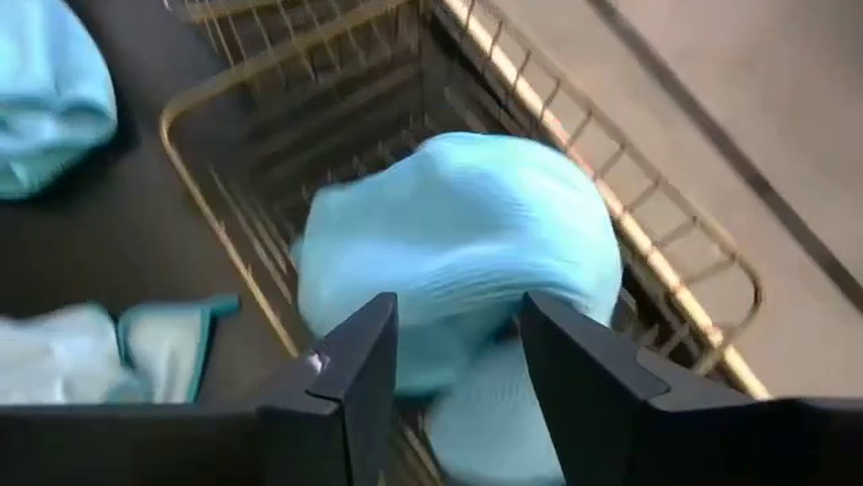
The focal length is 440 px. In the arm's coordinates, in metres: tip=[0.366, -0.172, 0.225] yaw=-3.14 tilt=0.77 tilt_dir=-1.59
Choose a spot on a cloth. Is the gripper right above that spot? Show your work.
Cloth: pixel (78, 362)
Going straight down, the gripper lands at: (435, 391)
Offset right in the image ≈ -0.228 m
Offset up in the image ≈ 0.011 m
Image right, in the arm's axes = (cos(yaw), sin(yaw)) = (cos(-3.14), sin(-3.14)) = (-1.000, -0.002)
Image up, in the arm's axes = (-sin(yaw), cos(yaw)) = (0.002, -1.000)
Move = offset right × image right + offset up × image up = -0.228 × (-1.000, -0.002) + 0.011 × (0.002, -1.000) = (0.228, -0.011) m
New position = tip + move = (0.366, -0.172) + (0.228, -0.011) = (0.594, -0.183) m
Length of the move = √(0.228² + (-0.011)²) = 0.228 m
Lined up (within 0.02 m)? 0.228 ≥ 0.02, so no
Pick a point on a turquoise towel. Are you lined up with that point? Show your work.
Turquoise towel: pixel (58, 107)
Going straight down, the gripper lands at: (435, 391)
Offset right in the image ≈ -0.297 m
Offset up in the image ≈ 0.201 m
Image right, in the arm's axes = (cos(yaw), sin(yaw)) = (cos(-3.14), sin(-3.14)) = (-1.000, -0.002)
Image up, in the arm's axes = (-sin(yaw), cos(yaw)) = (0.002, -1.000)
Move = offset right × image right + offset up × image up = -0.297 × (-1.000, -0.002) + 0.201 × (0.002, -1.000) = (0.297, -0.200) m
New position = tip + move = (0.366, -0.172) + (0.297, -0.200) = (0.663, -0.372) m
Length of the move = √(0.297² + (-0.200)²) = 0.358 m
Lined up (within 0.02 m)? 0.358 ≥ 0.02, so no
